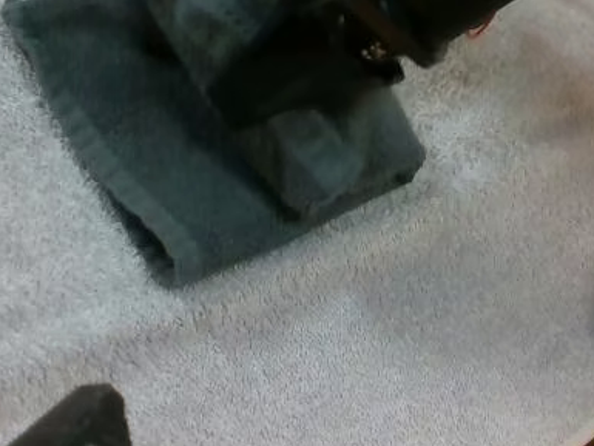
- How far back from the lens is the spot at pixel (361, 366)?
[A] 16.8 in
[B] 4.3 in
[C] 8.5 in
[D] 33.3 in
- A
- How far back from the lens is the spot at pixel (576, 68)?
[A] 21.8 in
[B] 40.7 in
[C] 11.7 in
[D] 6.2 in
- A
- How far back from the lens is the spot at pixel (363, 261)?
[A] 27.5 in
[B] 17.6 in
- B
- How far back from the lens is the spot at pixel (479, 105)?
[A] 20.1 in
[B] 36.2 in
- A
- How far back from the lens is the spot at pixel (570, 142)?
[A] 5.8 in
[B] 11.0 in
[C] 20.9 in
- C
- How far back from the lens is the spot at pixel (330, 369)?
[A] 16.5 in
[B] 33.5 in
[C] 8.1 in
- A
